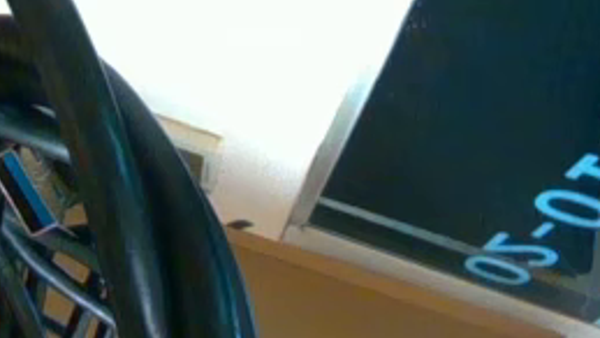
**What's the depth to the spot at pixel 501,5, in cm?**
~62 cm.

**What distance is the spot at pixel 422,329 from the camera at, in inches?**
~38 in.

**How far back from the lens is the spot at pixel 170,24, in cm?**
~70 cm.

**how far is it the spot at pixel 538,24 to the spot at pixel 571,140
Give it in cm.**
~15 cm.

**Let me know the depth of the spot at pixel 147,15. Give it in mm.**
~703 mm.

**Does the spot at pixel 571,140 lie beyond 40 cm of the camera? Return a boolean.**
True

